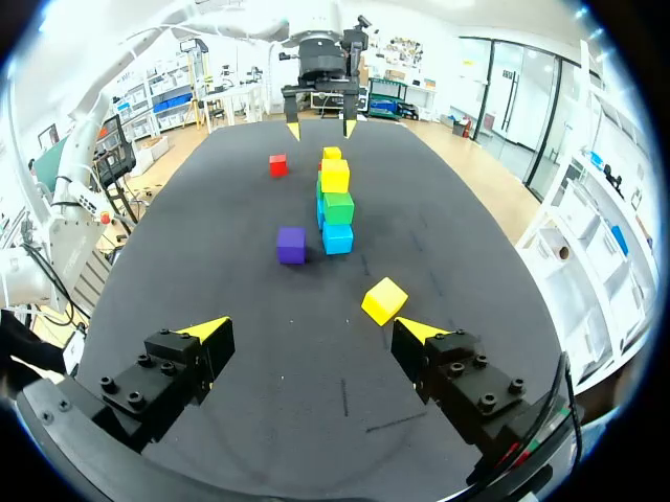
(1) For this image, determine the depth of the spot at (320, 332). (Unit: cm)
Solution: 20.1 cm.
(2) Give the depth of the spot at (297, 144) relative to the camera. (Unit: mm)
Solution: 506 mm.
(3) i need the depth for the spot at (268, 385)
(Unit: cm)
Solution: 16.2 cm.
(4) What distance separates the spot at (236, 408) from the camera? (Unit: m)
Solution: 0.143 m.
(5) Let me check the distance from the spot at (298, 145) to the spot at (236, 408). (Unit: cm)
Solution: 52.3 cm.
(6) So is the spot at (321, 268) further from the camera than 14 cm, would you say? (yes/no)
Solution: Yes.
